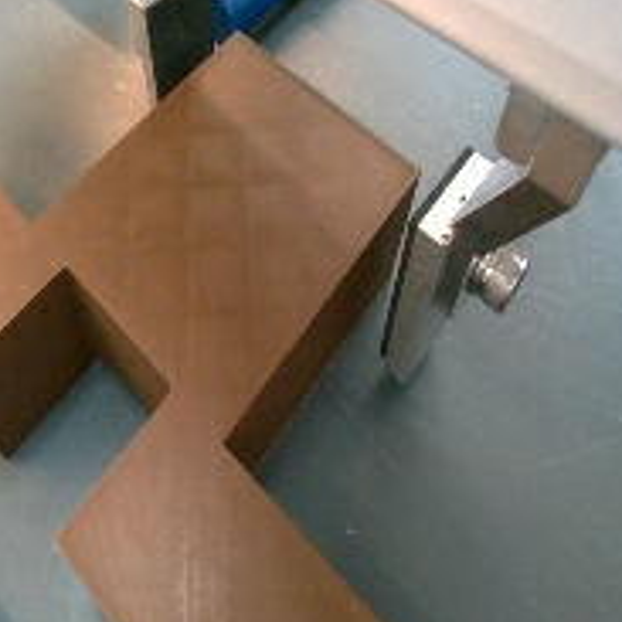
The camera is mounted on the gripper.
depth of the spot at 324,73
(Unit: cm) 19.0 cm
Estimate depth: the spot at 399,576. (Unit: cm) 12.1 cm
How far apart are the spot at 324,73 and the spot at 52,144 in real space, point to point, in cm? 9.4 cm
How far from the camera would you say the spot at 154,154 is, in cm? 13.8 cm
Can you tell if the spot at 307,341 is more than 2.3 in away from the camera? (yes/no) yes
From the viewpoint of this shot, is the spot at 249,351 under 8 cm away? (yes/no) no
